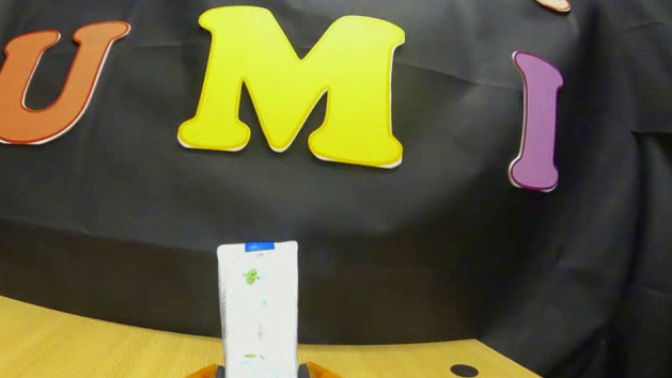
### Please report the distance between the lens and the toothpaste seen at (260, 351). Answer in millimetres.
112 millimetres

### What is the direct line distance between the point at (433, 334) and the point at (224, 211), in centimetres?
44.8 centimetres

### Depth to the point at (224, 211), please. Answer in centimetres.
46.3 centimetres

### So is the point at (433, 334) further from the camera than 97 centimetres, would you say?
No

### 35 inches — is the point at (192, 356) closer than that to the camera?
Yes

